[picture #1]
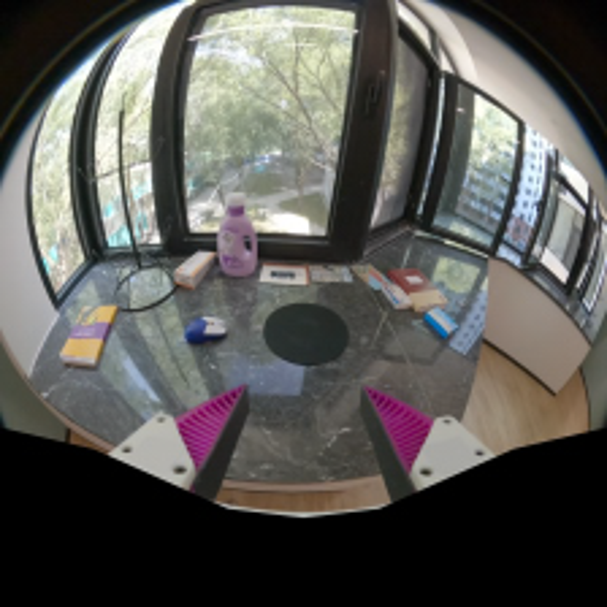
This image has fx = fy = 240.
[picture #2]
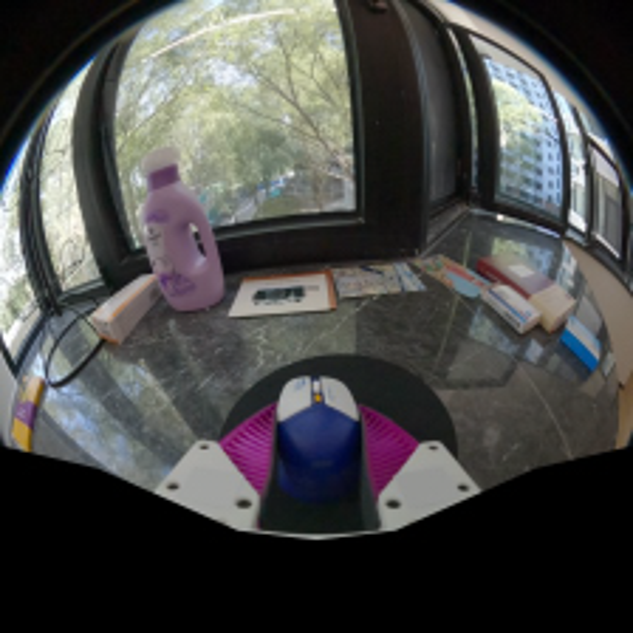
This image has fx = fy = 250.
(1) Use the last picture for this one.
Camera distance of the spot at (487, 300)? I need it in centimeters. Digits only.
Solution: 34.0
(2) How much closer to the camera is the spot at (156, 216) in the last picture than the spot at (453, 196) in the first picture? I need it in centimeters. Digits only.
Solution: 82.8
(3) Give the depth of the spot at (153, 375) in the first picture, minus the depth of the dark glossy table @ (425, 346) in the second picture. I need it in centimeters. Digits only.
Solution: 16.5
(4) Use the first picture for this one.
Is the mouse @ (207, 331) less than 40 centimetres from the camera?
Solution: no
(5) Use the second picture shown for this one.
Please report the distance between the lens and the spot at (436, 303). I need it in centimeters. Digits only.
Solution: 34.9
